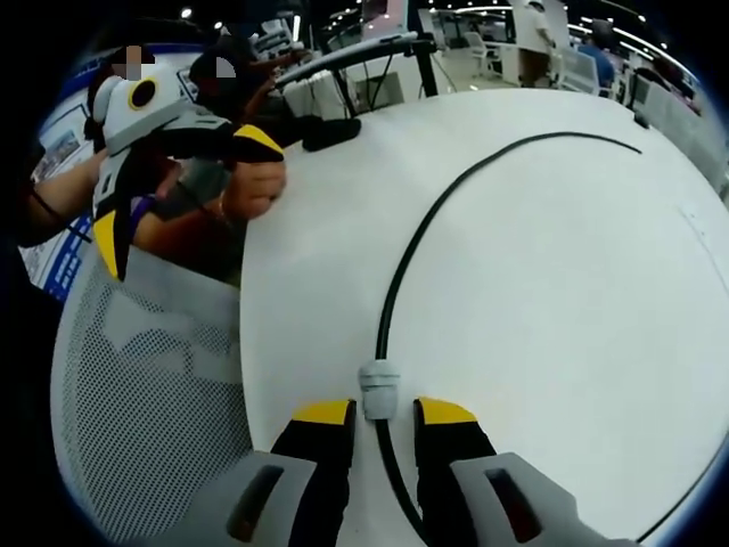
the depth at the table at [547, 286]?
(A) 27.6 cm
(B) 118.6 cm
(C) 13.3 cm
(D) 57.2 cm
C
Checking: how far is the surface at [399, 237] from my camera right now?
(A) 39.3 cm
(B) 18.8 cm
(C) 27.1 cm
B
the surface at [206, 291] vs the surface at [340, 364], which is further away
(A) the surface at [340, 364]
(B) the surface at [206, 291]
B
